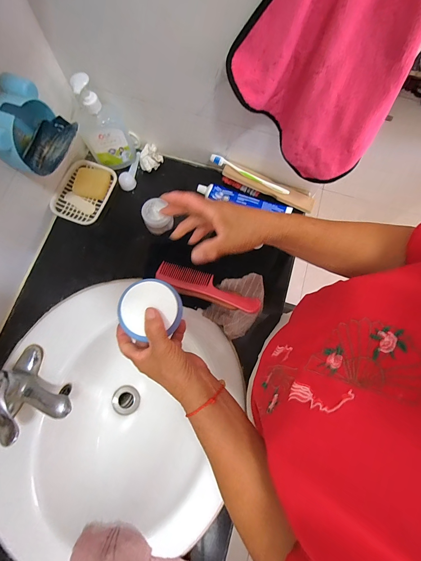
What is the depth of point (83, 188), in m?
0.57
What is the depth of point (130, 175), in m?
0.60
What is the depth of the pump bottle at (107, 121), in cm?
52.5
